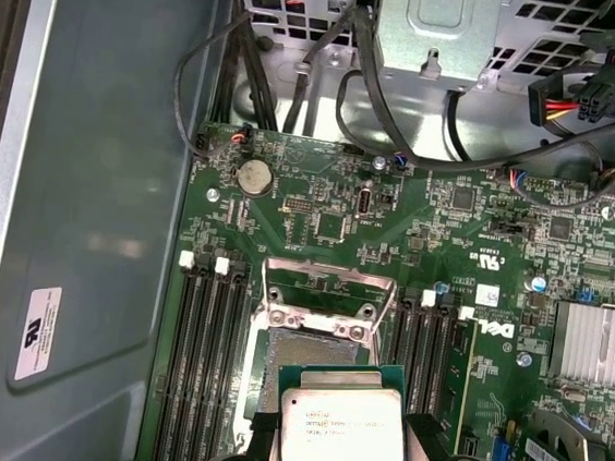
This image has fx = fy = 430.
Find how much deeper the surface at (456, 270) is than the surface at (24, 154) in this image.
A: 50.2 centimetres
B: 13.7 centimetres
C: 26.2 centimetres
B
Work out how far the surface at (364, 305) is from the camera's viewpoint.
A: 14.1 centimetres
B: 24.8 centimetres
B
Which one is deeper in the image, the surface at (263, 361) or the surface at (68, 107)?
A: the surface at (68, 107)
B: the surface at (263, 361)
B
